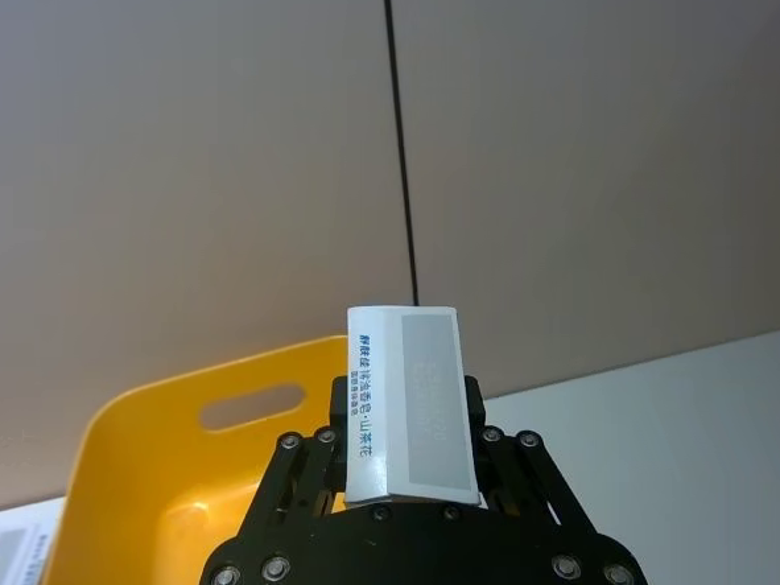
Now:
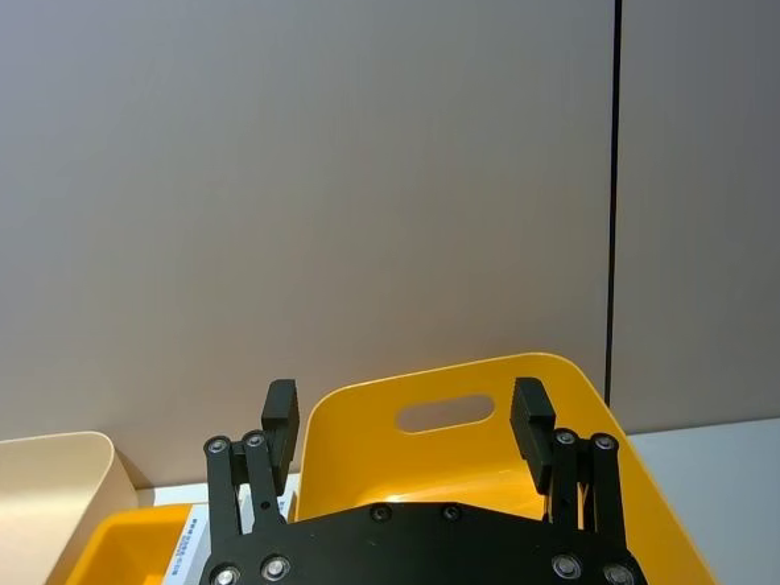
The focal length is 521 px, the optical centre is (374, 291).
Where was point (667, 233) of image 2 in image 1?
[460, 211]
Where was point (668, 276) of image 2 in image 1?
[466, 254]
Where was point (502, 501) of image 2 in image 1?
hidden
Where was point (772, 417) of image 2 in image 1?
[569, 382]
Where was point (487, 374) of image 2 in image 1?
[294, 363]
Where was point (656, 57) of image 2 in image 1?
[432, 29]
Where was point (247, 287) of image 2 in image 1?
[1, 281]
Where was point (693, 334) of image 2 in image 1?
[495, 310]
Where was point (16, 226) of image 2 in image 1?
out of view
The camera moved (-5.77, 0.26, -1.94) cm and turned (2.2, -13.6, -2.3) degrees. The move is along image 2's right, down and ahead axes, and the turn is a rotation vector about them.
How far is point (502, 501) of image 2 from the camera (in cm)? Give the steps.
Match in image 1: hidden, so can't triangulate
Depth: about 42.4 cm
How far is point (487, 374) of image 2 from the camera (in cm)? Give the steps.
Match in image 1: (294, 363)
Lens distortion: small
Corrected for the turn = (294, 363) rotated by (-2.2, 13.6, 2.3) degrees = (415, 382)
Parallax in x = 415 - 487 = -72 px
Pixels from centre = 415 - 374 = 41 px
Depth = (focal length * move right - pixels from centre * move ahead) / parallax = (521 * (-5.77) - 41 * (-1.94)) / (-72) = (-3006.17 - (-79.54)) / (-72) = -2926.63 / (-72) = 40.6 cm
